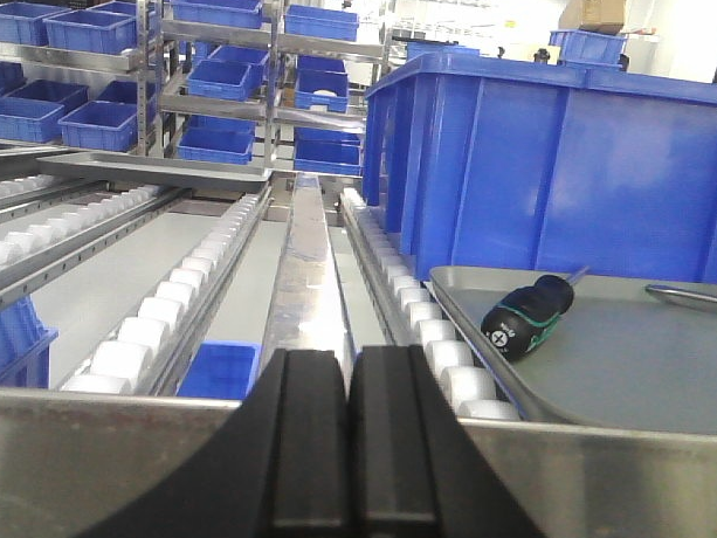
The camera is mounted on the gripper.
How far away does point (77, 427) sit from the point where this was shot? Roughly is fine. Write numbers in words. One hundred fifty-three millimetres.
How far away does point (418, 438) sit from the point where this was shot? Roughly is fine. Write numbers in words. Eighty-nine millimetres.
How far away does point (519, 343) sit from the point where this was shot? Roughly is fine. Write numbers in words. Two hundred ninety-six millimetres.
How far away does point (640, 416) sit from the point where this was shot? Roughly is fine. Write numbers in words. Two hundred sixty-eight millimetres.
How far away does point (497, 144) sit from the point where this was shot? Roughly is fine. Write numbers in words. Four hundred twenty-two millimetres.
